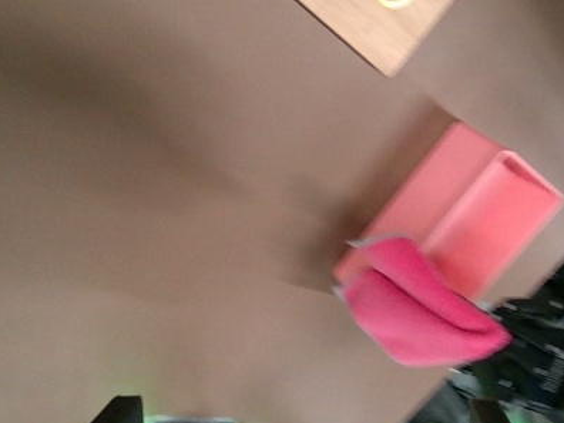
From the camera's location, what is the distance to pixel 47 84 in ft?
1.65

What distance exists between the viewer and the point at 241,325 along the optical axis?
85.4cm

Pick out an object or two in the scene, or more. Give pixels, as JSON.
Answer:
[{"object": "cloth", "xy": [418, 315]}]

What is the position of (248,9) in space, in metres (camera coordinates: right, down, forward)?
(-0.032, -0.197, 0.540)

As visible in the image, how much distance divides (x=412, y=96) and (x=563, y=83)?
322mm

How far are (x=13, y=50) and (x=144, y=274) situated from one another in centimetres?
31.0

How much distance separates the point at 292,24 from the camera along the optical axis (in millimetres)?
572

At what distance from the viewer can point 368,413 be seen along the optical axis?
131.1 cm

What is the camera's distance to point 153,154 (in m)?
0.59

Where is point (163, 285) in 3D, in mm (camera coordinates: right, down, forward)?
(-149, 93, 723)

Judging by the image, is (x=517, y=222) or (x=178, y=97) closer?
(x=178, y=97)

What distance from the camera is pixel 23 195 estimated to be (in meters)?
0.56

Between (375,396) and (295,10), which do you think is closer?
(295,10)

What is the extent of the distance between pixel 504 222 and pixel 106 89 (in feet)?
2.17

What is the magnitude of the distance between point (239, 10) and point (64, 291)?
1.214 feet

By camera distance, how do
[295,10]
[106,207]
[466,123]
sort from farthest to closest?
[466,123] > [106,207] > [295,10]

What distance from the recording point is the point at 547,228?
1.15 m

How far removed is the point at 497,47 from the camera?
72.7cm
